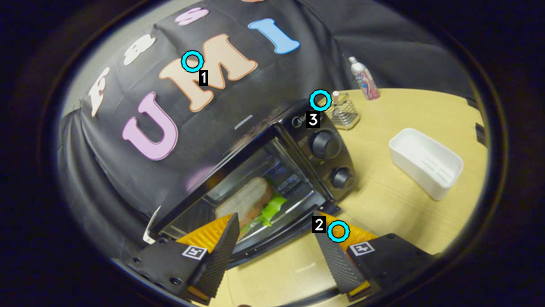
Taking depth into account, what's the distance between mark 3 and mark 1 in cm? Around 64.9 cm, point to point.
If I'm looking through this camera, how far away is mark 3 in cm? Somewhere near 68.4 cm.
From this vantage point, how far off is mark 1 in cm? Roughly 42.4 cm from the viewpoint.
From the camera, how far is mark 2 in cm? I'd estimate 9.1 cm.
